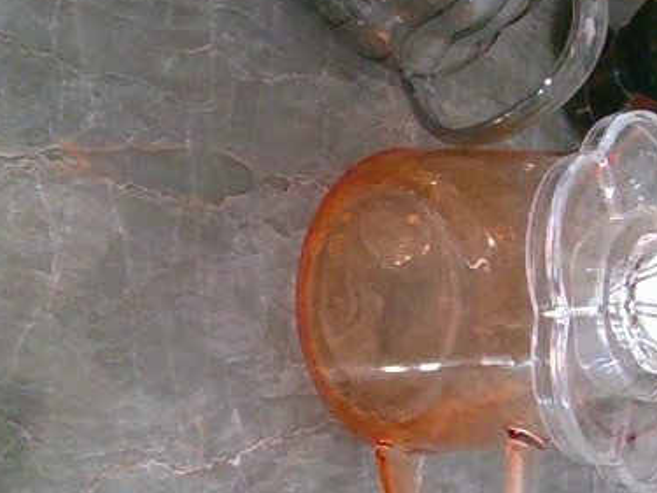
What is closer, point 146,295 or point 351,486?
point 146,295

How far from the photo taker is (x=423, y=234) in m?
0.187

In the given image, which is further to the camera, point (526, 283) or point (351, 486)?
point (351, 486)

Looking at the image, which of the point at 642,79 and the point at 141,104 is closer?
the point at 141,104

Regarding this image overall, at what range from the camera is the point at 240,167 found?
212 millimetres

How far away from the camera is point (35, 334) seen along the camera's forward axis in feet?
0.553

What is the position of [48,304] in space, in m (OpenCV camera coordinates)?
(-0.071, 0.015, 0.171)

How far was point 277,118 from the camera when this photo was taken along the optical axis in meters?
0.223

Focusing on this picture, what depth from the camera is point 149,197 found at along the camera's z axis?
0.192 metres

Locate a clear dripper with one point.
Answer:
(626,311)

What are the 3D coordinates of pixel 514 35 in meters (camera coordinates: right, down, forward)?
(0.080, -0.090, 0.310)

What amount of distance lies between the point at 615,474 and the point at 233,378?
10.7cm

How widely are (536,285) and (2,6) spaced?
0.144 metres

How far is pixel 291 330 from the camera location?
21.9cm

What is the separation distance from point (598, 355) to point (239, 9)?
14.4 cm

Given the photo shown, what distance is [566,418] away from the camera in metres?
0.151

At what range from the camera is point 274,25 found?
0.226 meters

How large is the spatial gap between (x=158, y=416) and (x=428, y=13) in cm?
14.0
